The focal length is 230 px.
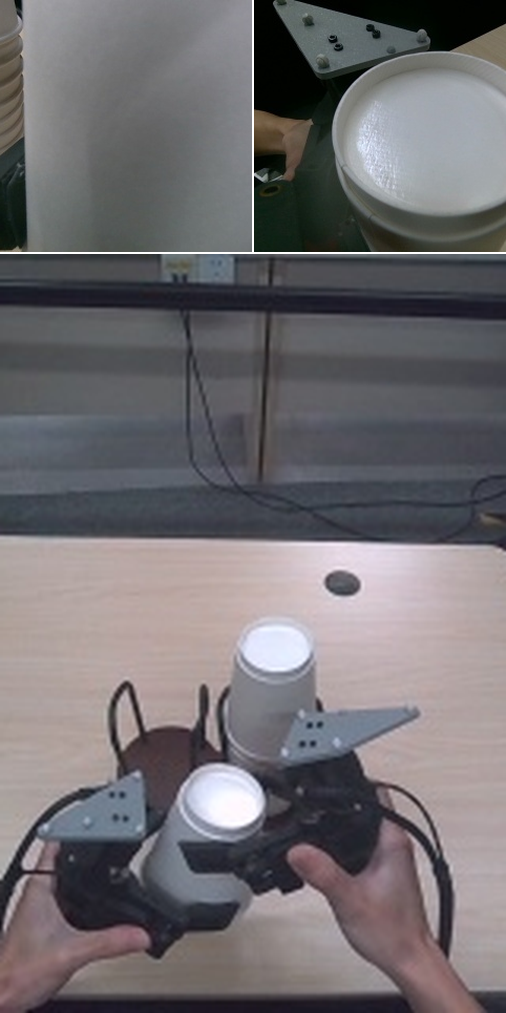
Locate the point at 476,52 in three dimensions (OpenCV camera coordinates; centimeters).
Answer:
(19.8, -15.3, 44.8)

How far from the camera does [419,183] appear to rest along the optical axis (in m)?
0.06

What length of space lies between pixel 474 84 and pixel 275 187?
0.242 feet

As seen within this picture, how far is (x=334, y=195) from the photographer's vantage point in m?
0.08

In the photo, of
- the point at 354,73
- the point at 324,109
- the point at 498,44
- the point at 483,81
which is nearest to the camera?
the point at 483,81

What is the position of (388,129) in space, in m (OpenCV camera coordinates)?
(0.003, 0.001, 0.072)

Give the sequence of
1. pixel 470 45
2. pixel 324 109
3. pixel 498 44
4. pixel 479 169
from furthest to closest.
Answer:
pixel 470 45
pixel 498 44
pixel 324 109
pixel 479 169

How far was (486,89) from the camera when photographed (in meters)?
0.08

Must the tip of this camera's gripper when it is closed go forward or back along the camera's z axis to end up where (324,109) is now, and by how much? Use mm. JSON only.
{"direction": "forward", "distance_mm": 51}

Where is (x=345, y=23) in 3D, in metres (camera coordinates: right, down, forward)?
(-0.018, -0.056, 0.127)

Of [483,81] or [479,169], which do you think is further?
[483,81]

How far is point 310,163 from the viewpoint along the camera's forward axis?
0.07 m

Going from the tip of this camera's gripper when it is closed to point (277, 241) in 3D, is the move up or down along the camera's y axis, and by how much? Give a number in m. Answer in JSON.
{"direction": "down", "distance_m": 0.018}

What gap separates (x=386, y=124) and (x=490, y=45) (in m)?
0.46

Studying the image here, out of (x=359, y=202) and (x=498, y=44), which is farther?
(x=498, y=44)

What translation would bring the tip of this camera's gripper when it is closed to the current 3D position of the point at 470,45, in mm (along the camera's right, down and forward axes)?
(173, -181, 363)

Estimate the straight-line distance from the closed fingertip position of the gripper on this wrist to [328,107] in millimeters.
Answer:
80

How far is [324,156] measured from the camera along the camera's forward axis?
0.254ft

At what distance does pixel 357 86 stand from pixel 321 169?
2.9 cm

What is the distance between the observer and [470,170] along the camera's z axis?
61 mm

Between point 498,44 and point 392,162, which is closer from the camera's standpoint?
point 392,162

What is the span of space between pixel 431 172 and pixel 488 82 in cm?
4.3

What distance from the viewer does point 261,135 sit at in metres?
0.34

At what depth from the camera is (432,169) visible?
62 millimetres

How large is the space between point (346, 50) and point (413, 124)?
64 millimetres

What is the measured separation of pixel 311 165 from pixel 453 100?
0.168ft

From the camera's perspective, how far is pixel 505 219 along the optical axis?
57 millimetres
